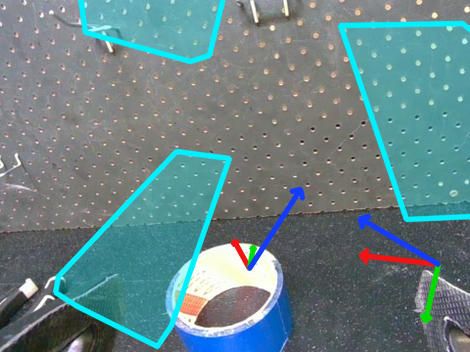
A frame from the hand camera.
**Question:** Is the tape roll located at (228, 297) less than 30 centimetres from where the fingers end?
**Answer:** Yes.

